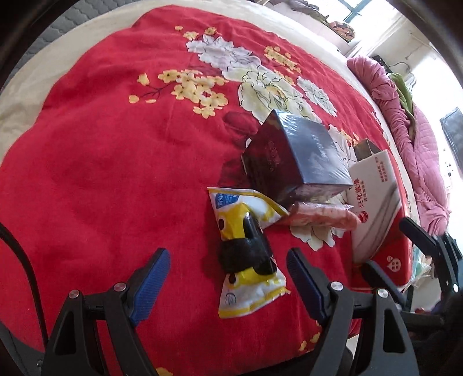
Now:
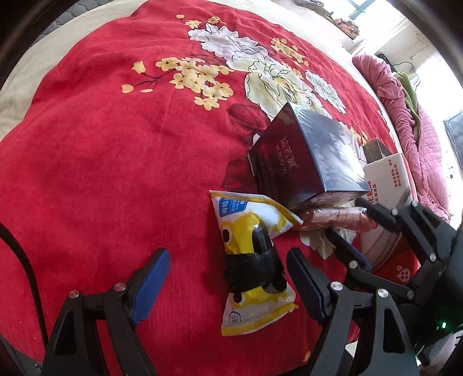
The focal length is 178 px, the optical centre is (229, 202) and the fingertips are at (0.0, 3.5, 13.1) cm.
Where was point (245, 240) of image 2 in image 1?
[237, 227]
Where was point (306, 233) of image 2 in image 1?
[297, 227]
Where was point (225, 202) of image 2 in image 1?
[220, 196]
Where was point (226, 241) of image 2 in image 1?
[222, 229]
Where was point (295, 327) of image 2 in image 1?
[288, 312]
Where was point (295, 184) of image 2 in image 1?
[281, 180]
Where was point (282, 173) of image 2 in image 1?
[270, 171]
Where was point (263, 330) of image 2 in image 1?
[257, 312]
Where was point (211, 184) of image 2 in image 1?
[209, 182]
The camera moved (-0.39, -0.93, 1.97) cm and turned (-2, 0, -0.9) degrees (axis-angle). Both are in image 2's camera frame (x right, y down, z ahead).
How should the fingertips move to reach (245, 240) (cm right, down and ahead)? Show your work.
Same point in image 1: (237, 227)
Lens distortion: small
Corrected for the turn = (237, 227) rotated by (2, 0, 0.9) degrees = (237, 221)
Disparity in y = 221 - 240 = -19 px
Pixels from centre = 221 - 202 = 19 px
Depth = (focal length * move down - pixels from centre * move ahead) / disparity = (178 * (-0.93) - 19 * 1.97) / (-19) = (-165.54 - 37.43) / (-19) = -202.97 / (-19) = 10.7 cm
Right of the camera = (x - centre x) * depth / focal length = (245 - 229) * 10.7 / 178 = 1.0 cm
Down from the camera = (y - centre y) * depth / focal length = (240 - 202) * 10.7 / 178 = 2.3 cm
From the fingertips = (right, down, depth) - fingertips = (1.0, 2.3, 10.7) - (0.0, 3.5, 13.1) = (1.0, -1.2, -2.4) cm
Would closing now pinch that exact spot? maybe
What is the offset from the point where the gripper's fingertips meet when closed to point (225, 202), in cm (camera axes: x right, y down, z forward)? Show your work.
Same point in image 1: (220, 196)
Lens distortion: small
Corrected for the turn = (220, 196) rotated by (2, 0, 0.9) degrees = (220, 190)
Disparity in y = 190 - 202 = -12 px
Pixels from centre = 190 - 202 = -12 px
Depth = (focal length * move down - pixels from centre * move ahead) / disparity = (178 * (-0.93) - (-12) * 1.97) / (-12) = (-165.54 - (-23.64)) / (-12) = -141.9 / (-12) = 11.8 cm
Right of the camera = (x - centre x) * depth / focal length = (225 - 229) * 11.8 / 178 = -0.3 cm
Down from the camera = (y - centre y) * depth / focal length = (202 - 202) * 11.8 / 178 = 0.0 cm
From the fingertips = (right, down, depth) - fingertips = (-0.3, 0.0, 11.8) - (0.0, 3.5, 13.1) = (-0.3, -3.5, -1.3) cm
Would closing now pinch that exact spot? no
